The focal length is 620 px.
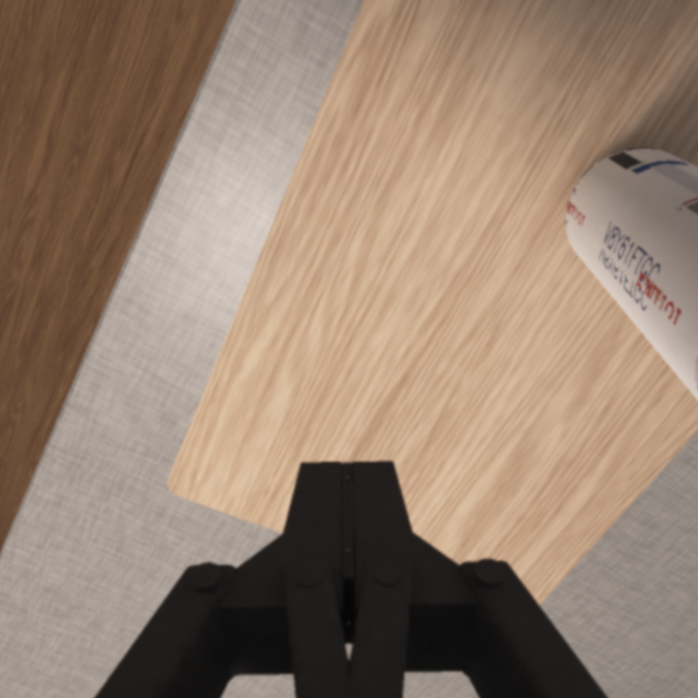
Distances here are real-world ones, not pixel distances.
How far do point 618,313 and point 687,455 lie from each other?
9.8 centimetres

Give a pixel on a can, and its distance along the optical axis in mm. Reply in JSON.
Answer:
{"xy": [669, 263], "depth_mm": 175}

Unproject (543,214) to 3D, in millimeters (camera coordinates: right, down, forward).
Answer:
(84, -58, 269)

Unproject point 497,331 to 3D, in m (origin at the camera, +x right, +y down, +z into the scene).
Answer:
(0.071, -0.008, 0.296)

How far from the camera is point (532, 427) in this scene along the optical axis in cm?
32.2

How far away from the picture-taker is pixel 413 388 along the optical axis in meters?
0.31

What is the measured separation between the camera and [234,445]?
0.34m

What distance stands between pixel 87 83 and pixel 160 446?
0.92 metres

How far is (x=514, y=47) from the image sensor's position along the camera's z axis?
0.24 m

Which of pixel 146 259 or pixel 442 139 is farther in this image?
pixel 146 259

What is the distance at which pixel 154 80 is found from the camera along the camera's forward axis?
1.04 metres

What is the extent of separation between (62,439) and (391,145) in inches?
9.19

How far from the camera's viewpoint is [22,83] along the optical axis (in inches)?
41.26

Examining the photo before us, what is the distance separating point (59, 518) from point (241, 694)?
188mm

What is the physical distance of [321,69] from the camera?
0.25m

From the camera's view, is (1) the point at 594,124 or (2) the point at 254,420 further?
(2) the point at 254,420

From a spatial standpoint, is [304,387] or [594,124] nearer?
[594,124]

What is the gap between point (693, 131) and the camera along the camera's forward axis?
0.25 meters
